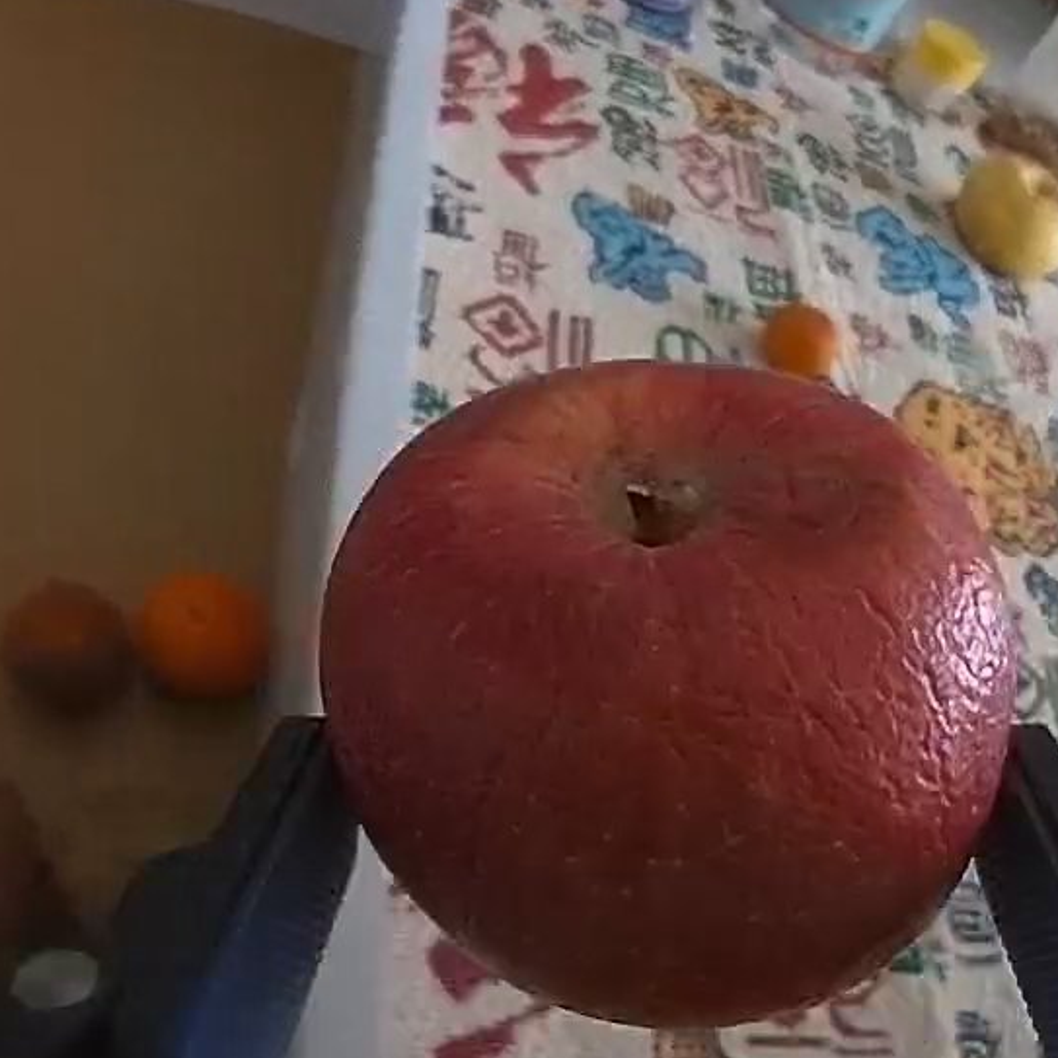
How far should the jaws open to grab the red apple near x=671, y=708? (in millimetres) 56 mm
